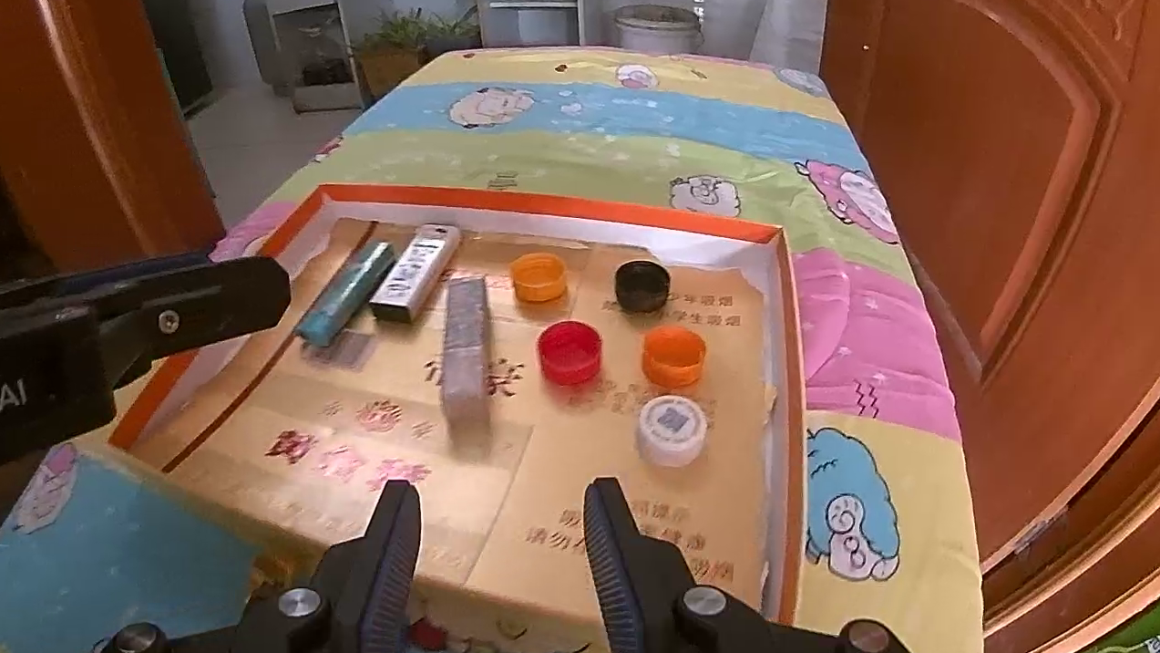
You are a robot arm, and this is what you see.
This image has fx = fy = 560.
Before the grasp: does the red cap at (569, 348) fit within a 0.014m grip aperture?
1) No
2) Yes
1
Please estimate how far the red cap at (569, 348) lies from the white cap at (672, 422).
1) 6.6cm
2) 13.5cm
1
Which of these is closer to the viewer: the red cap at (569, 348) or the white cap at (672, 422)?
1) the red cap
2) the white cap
2
